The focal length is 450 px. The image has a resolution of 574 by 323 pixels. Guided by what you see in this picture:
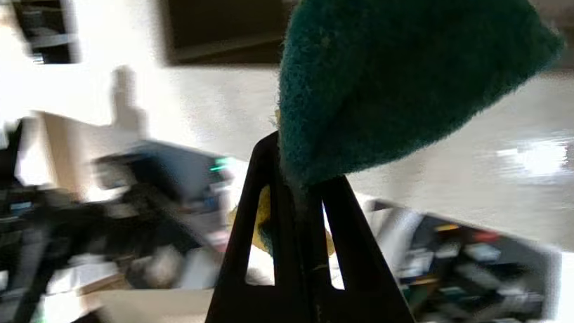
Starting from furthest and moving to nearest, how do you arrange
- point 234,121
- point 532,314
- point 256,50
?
point 532,314 → point 256,50 → point 234,121

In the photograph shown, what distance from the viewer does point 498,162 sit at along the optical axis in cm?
28.9

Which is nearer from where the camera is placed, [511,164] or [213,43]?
[511,164]

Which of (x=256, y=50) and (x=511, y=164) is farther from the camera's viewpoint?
(x=256, y=50)

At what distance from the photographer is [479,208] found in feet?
1.000

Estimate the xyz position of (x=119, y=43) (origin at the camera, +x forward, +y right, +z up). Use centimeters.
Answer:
(62.1, -23.7, 16.6)

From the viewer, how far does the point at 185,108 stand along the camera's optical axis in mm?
542

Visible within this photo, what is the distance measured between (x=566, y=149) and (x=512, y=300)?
84.5 centimetres

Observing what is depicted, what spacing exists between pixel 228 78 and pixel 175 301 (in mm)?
230

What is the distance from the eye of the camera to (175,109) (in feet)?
1.823

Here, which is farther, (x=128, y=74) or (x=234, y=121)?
(x=128, y=74)

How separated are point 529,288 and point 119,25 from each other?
0.934 m

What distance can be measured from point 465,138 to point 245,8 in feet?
1.379

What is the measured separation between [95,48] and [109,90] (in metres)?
0.070

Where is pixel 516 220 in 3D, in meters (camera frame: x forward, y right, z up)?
(0.290, 0.140, -0.037)

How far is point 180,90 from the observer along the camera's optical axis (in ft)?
1.764

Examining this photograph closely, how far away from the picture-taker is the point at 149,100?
0.599 meters

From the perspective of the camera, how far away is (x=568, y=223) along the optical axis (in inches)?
10.58

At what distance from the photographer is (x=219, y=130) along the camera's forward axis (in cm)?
50.1

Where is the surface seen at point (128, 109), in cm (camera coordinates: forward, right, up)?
(65.9, -23.7, 7.8)

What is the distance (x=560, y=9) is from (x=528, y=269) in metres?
0.670

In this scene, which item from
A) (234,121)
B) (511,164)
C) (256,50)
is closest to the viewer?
(511,164)

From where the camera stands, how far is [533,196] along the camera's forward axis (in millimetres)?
279
